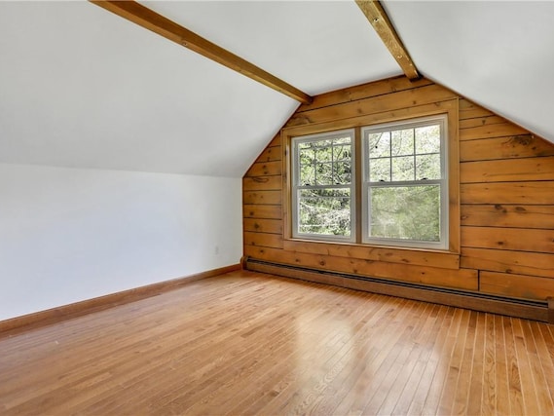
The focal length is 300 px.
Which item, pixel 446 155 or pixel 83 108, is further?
pixel 446 155

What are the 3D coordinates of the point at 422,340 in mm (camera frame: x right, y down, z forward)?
(1109, 1010, 2279)

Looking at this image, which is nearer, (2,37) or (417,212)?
(2,37)

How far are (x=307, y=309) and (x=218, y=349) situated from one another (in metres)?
1.06

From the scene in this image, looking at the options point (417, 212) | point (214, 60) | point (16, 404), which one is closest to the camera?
point (16, 404)

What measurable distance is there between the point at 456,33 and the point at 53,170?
3452 mm

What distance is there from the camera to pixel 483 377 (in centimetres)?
178

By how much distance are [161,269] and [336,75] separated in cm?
309

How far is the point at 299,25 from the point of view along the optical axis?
2.32 metres

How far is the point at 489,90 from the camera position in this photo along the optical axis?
2.28 m

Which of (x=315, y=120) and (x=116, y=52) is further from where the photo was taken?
(x=315, y=120)

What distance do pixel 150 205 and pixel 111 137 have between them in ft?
3.25

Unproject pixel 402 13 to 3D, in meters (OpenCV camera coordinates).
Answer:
(0.80, -1.24, 1.91)

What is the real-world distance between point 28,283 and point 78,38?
2.14 m

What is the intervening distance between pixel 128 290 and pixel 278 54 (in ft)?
9.76

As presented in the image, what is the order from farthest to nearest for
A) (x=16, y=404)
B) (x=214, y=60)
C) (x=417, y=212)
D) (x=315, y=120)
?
1. (x=315, y=120)
2. (x=417, y=212)
3. (x=214, y=60)
4. (x=16, y=404)

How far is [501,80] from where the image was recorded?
6.46ft

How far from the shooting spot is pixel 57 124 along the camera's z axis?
261cm

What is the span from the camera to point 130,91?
2639 mm

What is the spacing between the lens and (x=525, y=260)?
2703 millimetres

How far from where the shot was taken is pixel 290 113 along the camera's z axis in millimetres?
4179

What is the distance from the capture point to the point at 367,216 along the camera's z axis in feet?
12.0

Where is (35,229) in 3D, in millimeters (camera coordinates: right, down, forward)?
(-2189, 194, 2836)
